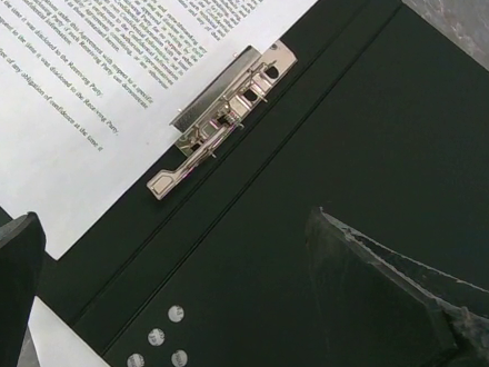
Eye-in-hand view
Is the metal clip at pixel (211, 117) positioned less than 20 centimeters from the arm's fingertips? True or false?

true

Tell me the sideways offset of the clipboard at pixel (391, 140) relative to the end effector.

right: 5.3 inches

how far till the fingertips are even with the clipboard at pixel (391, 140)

approx. 4.9 inches

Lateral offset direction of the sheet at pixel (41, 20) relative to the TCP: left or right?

left

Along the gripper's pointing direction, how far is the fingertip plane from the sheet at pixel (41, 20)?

approx. 5.7 inches

